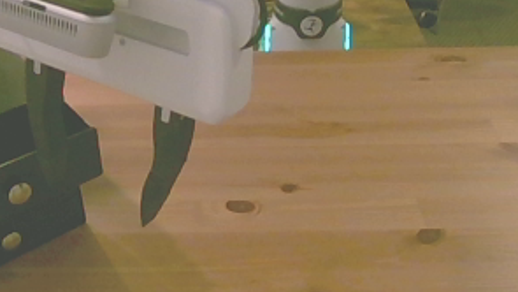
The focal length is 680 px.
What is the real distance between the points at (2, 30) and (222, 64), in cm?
17.3
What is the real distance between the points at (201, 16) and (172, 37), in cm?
2.7
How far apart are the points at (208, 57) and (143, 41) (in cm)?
4.6
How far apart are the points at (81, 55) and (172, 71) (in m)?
0.070
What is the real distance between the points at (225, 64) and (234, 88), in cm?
1.8
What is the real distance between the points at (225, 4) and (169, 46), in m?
0.045
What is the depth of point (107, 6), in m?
0.423
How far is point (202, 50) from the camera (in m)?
0.395
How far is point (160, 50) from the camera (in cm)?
41.0
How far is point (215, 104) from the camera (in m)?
0.402
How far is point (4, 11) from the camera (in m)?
0.465
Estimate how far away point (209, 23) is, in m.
0.387
